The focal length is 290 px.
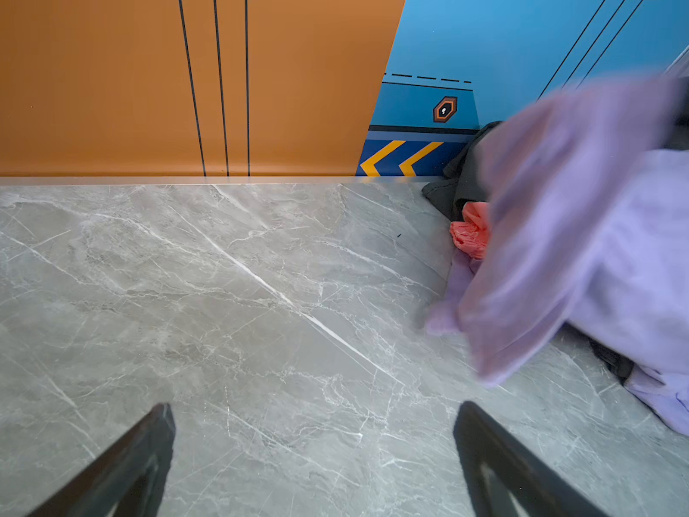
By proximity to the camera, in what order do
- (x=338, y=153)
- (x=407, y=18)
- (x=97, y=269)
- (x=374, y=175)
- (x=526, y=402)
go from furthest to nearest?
(x=374, y=175), (x=338, y=153), (x=407, y=18), (x=526, y=402), (x=97, y=269)

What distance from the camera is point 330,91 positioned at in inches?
17.07

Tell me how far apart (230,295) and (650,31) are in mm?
783

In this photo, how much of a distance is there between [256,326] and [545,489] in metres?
0.289

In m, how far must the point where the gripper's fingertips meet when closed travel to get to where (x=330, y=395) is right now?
0.214

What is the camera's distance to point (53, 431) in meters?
0.219

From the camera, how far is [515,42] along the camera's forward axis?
1.546 ft

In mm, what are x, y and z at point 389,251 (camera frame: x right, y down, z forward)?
(63, -9, 435)

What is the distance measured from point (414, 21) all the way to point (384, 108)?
4.42 inches

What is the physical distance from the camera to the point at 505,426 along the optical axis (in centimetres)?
32.2

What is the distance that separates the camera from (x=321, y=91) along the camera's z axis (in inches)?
16.89

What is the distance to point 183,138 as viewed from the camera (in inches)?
16.34

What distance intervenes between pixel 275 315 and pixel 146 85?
1.066 feet

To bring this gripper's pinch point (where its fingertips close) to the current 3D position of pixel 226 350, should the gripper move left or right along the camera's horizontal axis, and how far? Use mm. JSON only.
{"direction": "left", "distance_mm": 115}

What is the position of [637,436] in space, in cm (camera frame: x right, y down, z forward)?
(31.8, 18.3, 35.4)

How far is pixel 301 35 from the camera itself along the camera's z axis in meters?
0.369

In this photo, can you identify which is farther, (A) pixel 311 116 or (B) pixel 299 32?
(A) pixel 311 116

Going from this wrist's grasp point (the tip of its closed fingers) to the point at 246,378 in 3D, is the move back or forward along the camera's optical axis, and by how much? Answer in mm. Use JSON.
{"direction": "forward", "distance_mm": 188}

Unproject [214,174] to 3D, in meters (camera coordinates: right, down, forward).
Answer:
(-0.224, -0.133, 0.473)

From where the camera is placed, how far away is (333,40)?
1.263 ft

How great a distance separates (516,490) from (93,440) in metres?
0.303

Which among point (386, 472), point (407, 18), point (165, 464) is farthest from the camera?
point (407, 18)

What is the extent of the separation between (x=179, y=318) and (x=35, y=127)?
32.5 cm

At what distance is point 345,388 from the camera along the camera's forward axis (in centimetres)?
30.1

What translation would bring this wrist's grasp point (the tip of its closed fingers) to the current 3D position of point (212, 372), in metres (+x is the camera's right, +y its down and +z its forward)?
(-0.121, 0.055, 0.183)

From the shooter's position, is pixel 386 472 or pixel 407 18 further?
pixel 407 18

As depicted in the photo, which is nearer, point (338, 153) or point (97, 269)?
point (97, 269)
